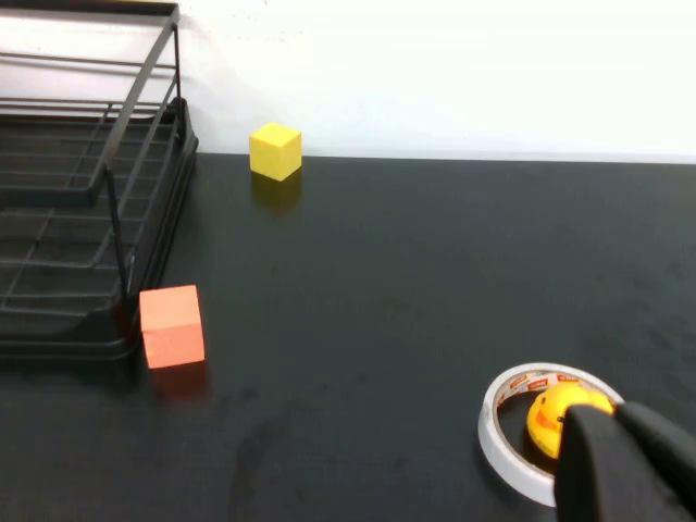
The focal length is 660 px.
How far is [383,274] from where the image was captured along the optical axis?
0.53 metres

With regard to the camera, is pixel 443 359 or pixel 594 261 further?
pixel 594 261

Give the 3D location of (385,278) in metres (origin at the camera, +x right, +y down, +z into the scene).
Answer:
(0.032, 0.003, 0.524)

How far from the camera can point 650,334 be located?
50.4 centimetres

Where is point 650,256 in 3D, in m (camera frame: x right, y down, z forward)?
(0.266, -0.017, 0.581)

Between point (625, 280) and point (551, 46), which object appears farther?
point (551, 46)

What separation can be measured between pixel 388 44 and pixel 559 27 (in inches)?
6.35

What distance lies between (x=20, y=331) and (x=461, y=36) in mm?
457

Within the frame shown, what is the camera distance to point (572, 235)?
1.950ft

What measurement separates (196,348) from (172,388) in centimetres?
3.0

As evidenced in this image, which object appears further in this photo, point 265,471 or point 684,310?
point 684,310

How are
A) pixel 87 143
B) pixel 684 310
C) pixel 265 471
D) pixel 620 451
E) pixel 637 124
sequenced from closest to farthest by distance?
pixel 620 451
pixel 265 471
pixel 684 310
pixel 87 143
pixel 637 124

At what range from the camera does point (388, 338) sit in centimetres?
47.3

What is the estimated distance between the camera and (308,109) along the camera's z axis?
2.172ft

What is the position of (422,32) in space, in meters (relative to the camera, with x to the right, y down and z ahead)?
(0.072, -0.228, 0.621)

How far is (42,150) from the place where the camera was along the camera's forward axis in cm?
60.9

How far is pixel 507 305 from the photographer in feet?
1.68

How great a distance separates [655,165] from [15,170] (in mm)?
628

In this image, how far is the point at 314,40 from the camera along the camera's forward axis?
2.034 feet

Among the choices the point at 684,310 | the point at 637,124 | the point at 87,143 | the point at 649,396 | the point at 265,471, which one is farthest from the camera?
the point at 637,124

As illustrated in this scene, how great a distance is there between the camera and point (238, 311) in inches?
18.89

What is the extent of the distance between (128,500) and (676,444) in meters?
0.33
